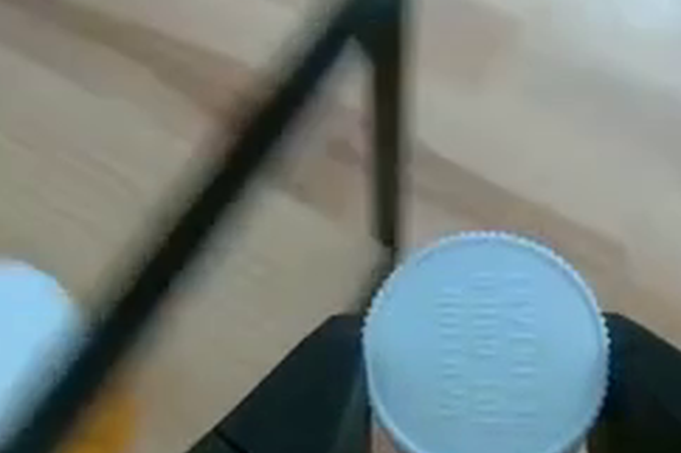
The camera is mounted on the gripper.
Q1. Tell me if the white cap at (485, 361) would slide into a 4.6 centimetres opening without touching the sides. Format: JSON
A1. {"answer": true}

